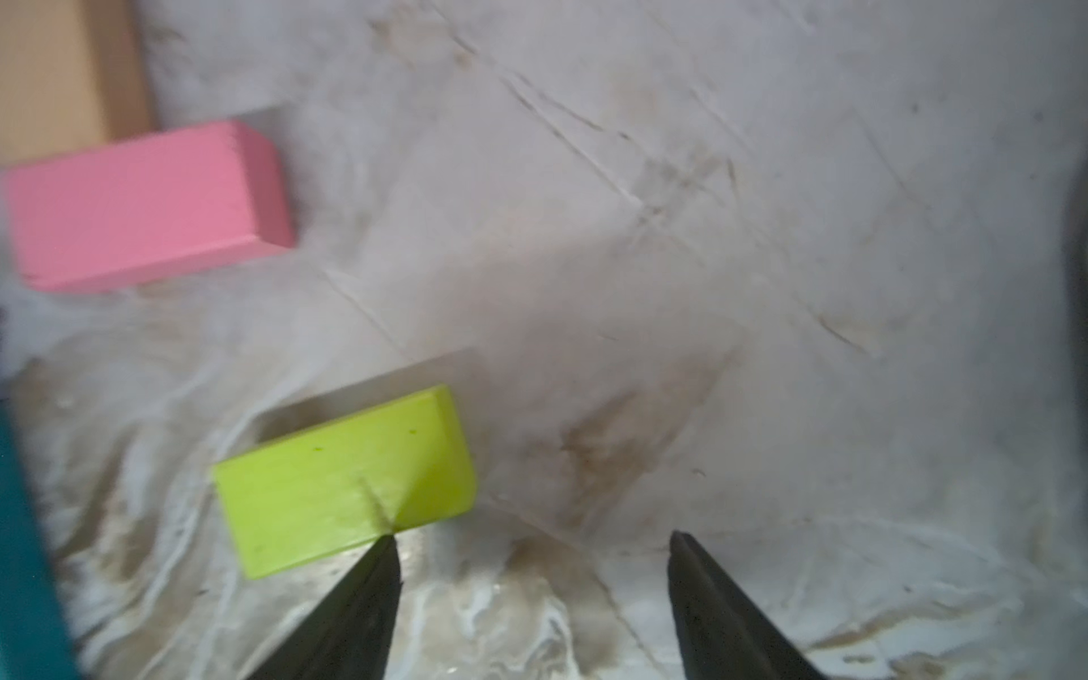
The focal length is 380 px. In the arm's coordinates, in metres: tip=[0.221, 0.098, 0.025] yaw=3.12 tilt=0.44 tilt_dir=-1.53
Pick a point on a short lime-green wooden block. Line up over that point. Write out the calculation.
Short lime-green wooden block: pixel (368, 475)
Going straight down, the gripper lands at: (539, 523)
Gap right in the image: about -0.042 m
Gap up in the image: about 0.019 m
Image right, in the arm's axes = (cos(yaw), sin(yaw)) = (cos(3.12), sin(3.12)) = (-1.000, 0.022)
Image up, in the arm's axes = (-sin(yaw), cos(yaw)) = (-0.022, -1.000)
Move = gap right * image right + gap up * image up = -0.042 * (-1.000, 0.022) + 0.019 * (-0.022, -1.000) = (0.042, -0.020) m
Target = tip + move = (0.221, 0.098) + (0.042, -0.020) = (0.263, 0.078) m
Distance to move = sqrt(0.042^2 + (-0.020)^2) = 0.047 m
Lined up to begin with (within 0.02 m)? 0.047 >= 0.02, so no
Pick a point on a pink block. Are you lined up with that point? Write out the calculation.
Pink block: pixel (168, 204)
Going straight down, the gripper lands at: (539, 523)
Gap right in the image: about -0.092 m
Gap up in the image: about 0.081 m
Image right, in the arm's axes = (cos(yaw), sin(yaw)) = (cos(3.12), sin(3.12)) = (-1.000, 0.022)
Image up, in the arm's axes = (-sin(yaw), cos(yaw)) = (-0.022, -1.000)
Move = gap right * image right + gap up * image up = -0.092 * (-1.000, 0.022) + 0.081 * (-0.022, -1.000) = (0.090, -0.083) m
Target = tip + move = (0.221, 0.098) + (0.090, -0.083) = (0.311, 0.015) m
Distance to move = sqrt(0.090^2 + (-0.083)^2) = 0.122 m
Lined up (within 0.02 m)? 0.122 >= 0.02, so no
